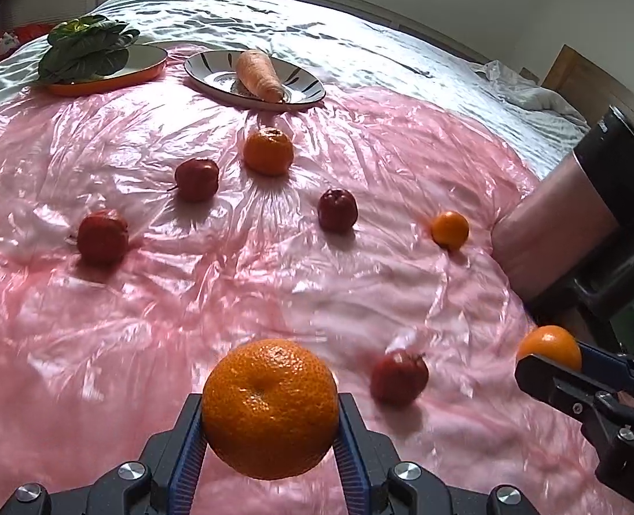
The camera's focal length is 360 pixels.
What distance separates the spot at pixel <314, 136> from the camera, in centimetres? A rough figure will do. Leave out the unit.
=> 36
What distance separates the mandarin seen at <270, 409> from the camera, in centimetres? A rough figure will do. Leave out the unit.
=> 9
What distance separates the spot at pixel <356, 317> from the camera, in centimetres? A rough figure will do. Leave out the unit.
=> 22
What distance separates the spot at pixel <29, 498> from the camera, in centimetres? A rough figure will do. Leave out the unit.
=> 4
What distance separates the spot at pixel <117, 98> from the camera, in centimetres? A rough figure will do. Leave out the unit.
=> 30
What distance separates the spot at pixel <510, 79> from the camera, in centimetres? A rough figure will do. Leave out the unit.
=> 123
